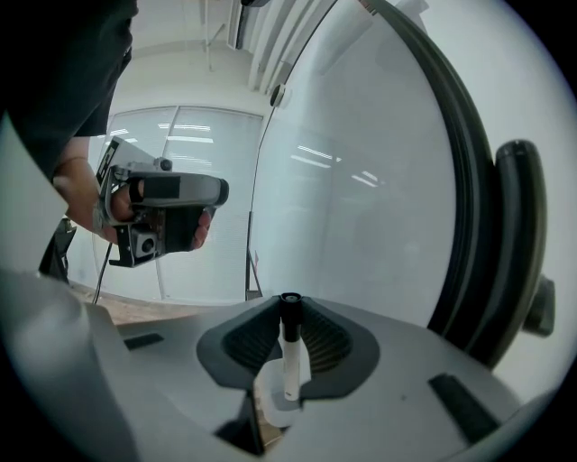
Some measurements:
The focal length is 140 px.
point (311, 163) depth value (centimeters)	19
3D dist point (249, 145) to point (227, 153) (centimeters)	24
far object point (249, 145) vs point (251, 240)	point (249, 145)
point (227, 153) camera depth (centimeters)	122
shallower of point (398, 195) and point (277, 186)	point (398, 195)
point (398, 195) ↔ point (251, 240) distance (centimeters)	92
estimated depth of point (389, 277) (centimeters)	7
